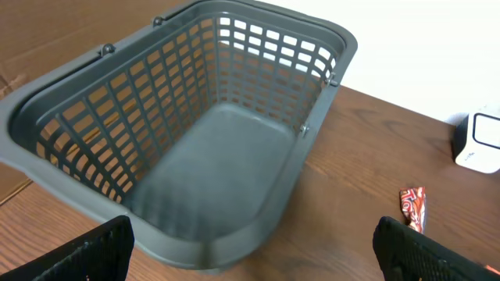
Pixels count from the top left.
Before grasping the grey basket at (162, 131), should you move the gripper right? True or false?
False.
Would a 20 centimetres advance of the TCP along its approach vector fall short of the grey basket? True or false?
True.
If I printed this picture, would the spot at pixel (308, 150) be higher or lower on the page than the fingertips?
Higher.
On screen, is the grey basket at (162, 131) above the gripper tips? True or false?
True.
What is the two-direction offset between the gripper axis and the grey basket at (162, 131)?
Left 17.9 centimetres and down 13.3 centimetres.
